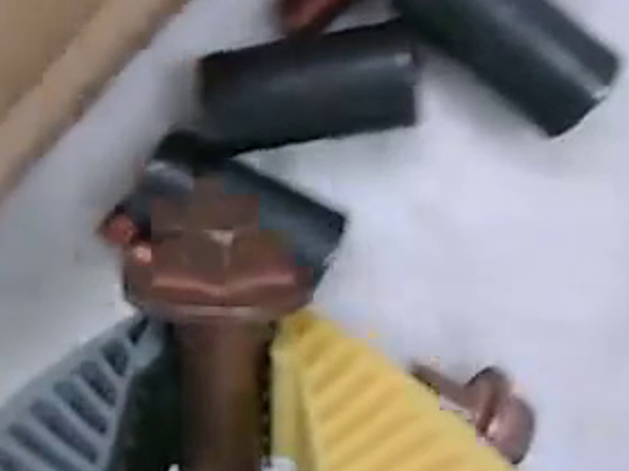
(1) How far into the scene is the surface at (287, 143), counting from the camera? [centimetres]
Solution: About 19.5 centimetres.
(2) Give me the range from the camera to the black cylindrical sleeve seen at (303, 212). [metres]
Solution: About 0.194 metres.
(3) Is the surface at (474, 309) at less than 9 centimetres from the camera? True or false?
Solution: False.
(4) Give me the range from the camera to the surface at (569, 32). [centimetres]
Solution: About 18.2 centimetres.
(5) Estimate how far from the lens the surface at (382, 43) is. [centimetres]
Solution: About 18.4 centimetres.
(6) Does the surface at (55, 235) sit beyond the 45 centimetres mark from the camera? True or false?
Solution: False.
